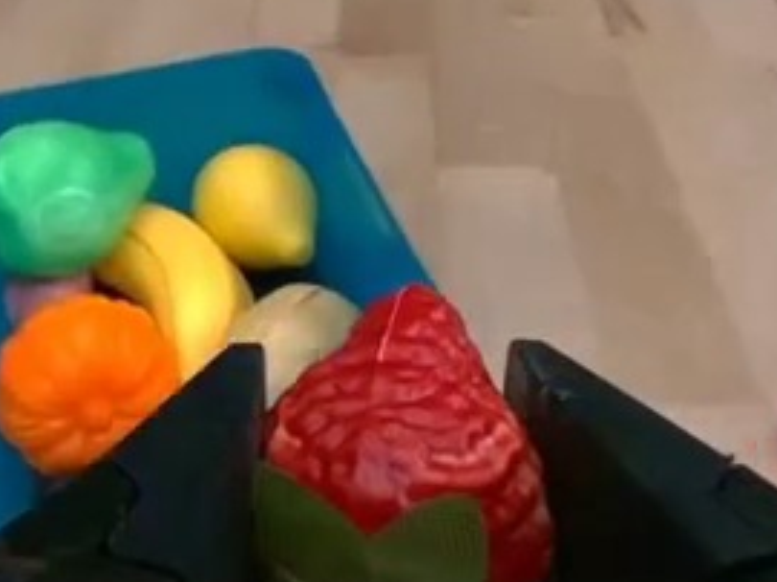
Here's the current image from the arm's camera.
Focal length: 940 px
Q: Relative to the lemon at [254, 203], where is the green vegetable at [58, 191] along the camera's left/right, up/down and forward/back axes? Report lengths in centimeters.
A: left by 5.6, up by 0.2 and back by 3.4
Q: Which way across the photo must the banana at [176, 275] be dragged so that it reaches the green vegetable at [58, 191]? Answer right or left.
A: left
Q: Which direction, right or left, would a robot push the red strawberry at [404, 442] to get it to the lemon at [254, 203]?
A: left
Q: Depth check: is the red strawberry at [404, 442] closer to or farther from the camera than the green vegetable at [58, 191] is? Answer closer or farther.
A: closer
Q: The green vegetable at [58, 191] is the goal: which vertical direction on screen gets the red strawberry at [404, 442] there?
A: up
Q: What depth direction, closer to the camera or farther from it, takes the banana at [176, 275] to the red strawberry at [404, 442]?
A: closer
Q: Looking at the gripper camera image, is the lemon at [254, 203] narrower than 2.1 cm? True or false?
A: false
